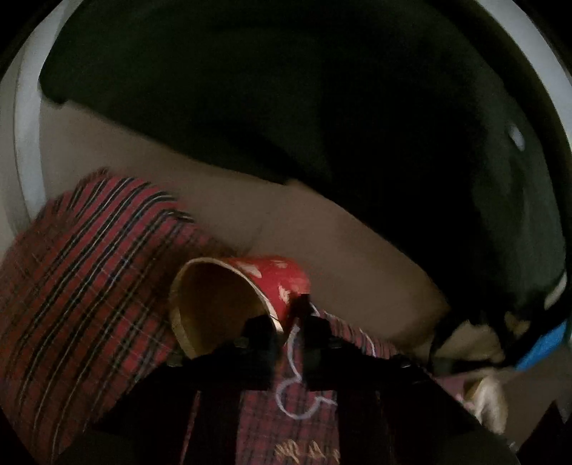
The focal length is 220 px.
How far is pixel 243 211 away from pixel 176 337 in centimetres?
10.3

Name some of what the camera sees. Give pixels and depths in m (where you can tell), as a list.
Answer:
- red paper cup (247, 297): 0.149 m
- red plaid cloth (82, 286)

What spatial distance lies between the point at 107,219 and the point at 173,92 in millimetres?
106

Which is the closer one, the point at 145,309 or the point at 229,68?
the point at 229,68

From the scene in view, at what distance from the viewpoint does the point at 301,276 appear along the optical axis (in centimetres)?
15.4

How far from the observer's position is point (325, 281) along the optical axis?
0.185 metres

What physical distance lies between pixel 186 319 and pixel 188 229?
7.9 cm

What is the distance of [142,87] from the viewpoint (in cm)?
8.4

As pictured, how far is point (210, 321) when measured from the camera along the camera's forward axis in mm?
134

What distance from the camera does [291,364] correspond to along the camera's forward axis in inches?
6.08

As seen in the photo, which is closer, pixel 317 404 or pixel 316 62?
pixel 316 62

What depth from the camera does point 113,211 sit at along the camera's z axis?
13.1 cm

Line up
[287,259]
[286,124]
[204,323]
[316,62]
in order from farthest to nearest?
[287,259], [204,323], [286,124], [316,62]

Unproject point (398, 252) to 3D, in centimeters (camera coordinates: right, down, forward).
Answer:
(8.6, 0.9, 15.5)

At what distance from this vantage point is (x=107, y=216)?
0.418 ft

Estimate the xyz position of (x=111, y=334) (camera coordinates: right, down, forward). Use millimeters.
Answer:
(-112, 59, 97)

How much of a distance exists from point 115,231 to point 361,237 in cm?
18.5

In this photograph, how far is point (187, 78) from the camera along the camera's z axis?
0.085 m
